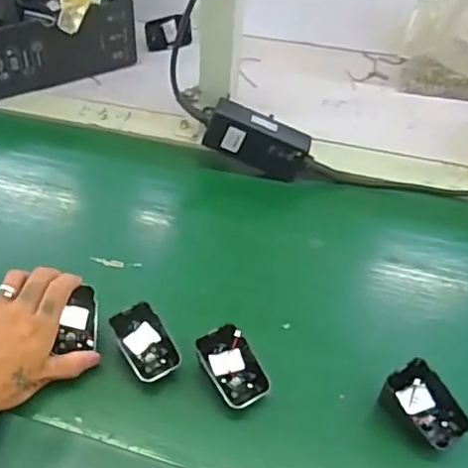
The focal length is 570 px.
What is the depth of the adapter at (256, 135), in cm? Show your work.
Opposite edges: (210, 118), (304, 164)
Actual size ≈ 11.8 cm
Size in the image = sqrt((304 - 210)^2 + (164 - 118)^2) = 105 px
Distance from the camera = focal length * actual size / size in the image = 570 * 11.8 / 105 = 64.1 cm
